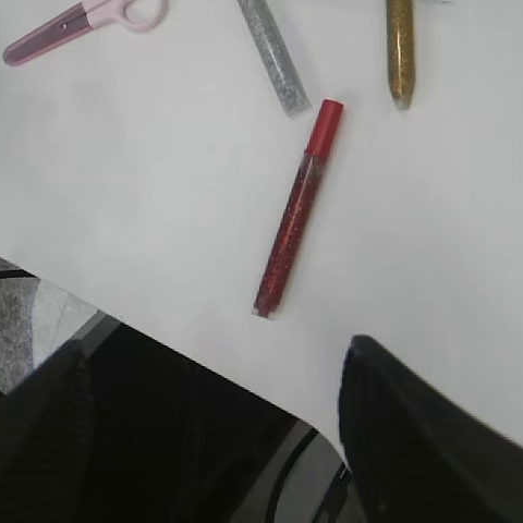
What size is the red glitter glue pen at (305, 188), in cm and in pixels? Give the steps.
Actual size ~ 12.9 cm
Opposite edges: (263, 316), (334, 101)
Apparent size = sqrt((334 - 263)**2 + (316 - 101)**2) = 226 px
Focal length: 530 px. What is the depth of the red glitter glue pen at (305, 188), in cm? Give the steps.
Distance from the camera = focal length * actual size / apparent size = 530 * 12.9 / 226 = 30.3 cm
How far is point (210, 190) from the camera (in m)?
0.335
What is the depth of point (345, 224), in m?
0.308
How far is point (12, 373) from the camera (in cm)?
127.0
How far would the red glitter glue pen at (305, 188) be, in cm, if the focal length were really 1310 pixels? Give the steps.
Distance from the camera = focal length * actual size / apparent size = 1310 * 12.9 / 226 = 74.8 cm
